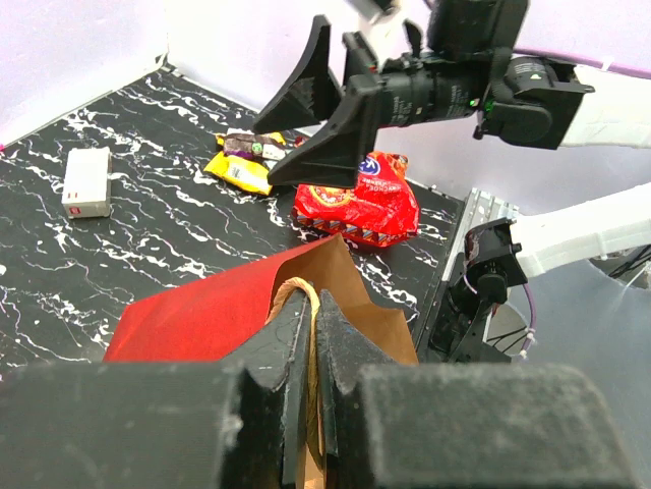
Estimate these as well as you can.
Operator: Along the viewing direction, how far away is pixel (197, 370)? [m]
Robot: 0.033
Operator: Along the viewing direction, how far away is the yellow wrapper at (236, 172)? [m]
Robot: 0.660
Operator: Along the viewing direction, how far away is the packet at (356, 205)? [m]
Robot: 0.613
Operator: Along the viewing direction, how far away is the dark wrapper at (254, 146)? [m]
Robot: 0.678
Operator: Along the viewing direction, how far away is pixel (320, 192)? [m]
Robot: 0.612
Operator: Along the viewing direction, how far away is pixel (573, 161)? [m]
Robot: 0.677
